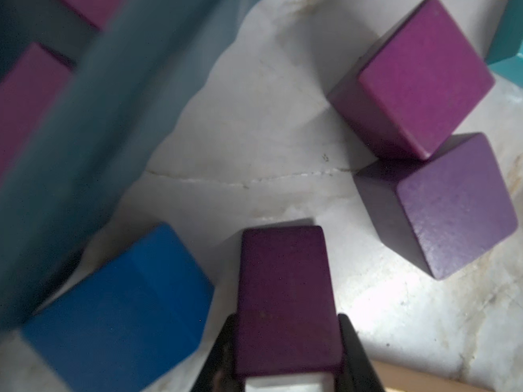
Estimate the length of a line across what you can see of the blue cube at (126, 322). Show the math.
Real size ≈ 3.1 cm
Endpoints: (92, 274), (164, 373)
Apparent size = √((164 - 92)² + (373 - 274)²) = 122 px
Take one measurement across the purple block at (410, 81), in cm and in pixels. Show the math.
Real size ≈ 3.0 cm
Endpoints: (376, 43), (454, 129)
Apparent size = √((454 - 376)² + (129 - 43)²) = 116 px
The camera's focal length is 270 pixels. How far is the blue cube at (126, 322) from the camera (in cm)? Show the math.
Distance = focal length · real size / apparent size = 270 · 3.1 / 122 = 6.9 cm
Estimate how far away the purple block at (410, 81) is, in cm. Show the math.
Distance = focal length · real size / apparent size = 270 · 3.0 / 116 = 7.0 cm
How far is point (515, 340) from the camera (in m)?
0.12
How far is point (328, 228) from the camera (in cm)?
9.7
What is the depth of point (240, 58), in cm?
8.7
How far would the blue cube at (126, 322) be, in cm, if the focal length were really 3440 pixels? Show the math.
Distance = focal length · real size / apparent size = 3440 · 3.1 / 122 = 87.4 cm
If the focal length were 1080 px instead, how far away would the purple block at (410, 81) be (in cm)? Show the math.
Distance = focal length · real size / apparent size = 1080 · 3.0 / 116 = 27.9 cm
